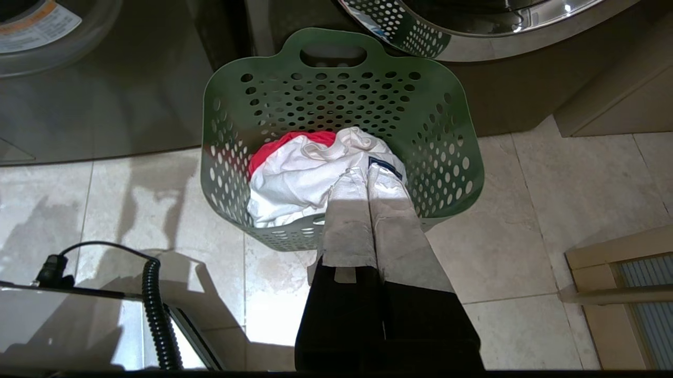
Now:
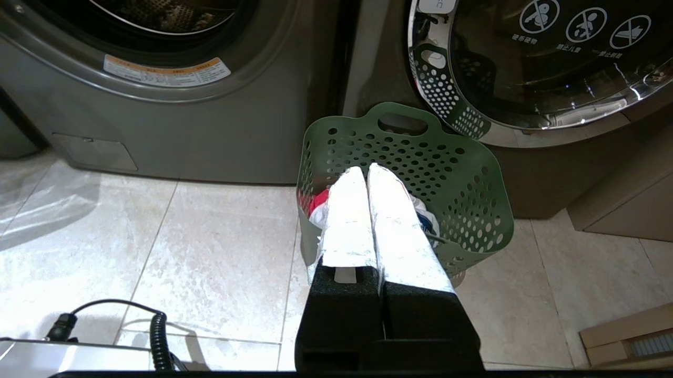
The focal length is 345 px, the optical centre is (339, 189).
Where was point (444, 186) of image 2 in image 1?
[404, 118]
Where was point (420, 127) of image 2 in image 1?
[357, 54]
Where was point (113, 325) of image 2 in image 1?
hidden
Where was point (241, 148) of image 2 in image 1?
[147, 113]
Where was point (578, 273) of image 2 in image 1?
[565, 187]
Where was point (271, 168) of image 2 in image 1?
[196, 128]
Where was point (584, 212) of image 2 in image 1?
[572, 116]
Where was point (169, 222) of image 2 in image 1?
[93, 213]
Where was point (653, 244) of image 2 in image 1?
[648, 138]
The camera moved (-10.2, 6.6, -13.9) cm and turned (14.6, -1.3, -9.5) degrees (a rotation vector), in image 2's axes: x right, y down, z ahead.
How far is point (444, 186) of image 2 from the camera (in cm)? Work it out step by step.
Same point in image 1: (404, 118)
Lens distortion: small
Without the rotation = (404, 118) rotated by (-14.6, 1.3, 9.5) degrees = (415, 219)
Shift in y = 219 - 186 = 33 px
Pixels from centre = 219 - 189 = 30 px
Depth = (focal length × move down - pixels from centre × move ahead) / shift = (345 × 6.6 - 30 × (-13.9)) / 33 = (2277 - (-417)) / 33 = 2694 / 33 = 81.6 cm
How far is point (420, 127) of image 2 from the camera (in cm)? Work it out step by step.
Same point in image 1: (357, 54)
Lens distortion: small
Without the rotation = (357, 54) rotated by (-14.6, 1.3, 9.5) degrees = (377, 153)
Shift in x = 377 - 420 = -43 px
Pixels from centre = 377 - 339 = 38 px
Depth = (focal length × move right - pixels from centre × move ahead) / shift = (345 × (-10.2) - 38 × (-13.9)) / (-43) = (-3519 - (-528.2)) / (-43) = -2990.8 / (-43) = 69.6 cm
